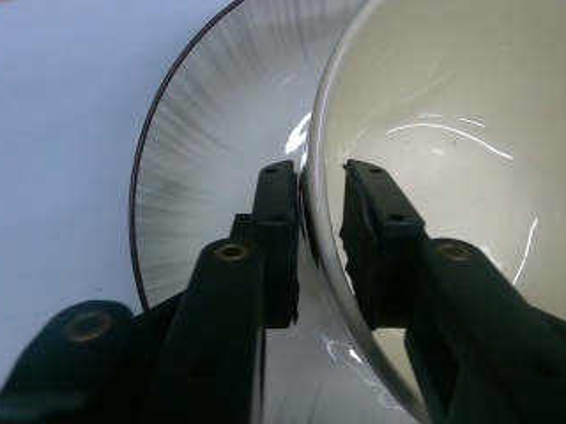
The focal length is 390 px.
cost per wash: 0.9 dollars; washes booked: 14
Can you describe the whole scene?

A black two-fingered gripper reaches in from the bottom, with its fingers on either side of the rim of a cream bowl. Beside and beneath the bowl is a pale plate with a dark edge and grey streaks. They rest on a plain, pale bluish-white surface.

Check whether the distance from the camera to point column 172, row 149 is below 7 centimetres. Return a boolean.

False

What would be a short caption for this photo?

Gripper at a bowl's rim

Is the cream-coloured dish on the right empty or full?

It looks empty in the part that can be seen.

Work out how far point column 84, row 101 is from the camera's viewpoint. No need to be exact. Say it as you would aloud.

Fourteen centimetres.

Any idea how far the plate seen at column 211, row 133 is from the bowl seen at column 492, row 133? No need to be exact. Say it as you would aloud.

Ten centimetres.

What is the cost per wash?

0.9 dollars

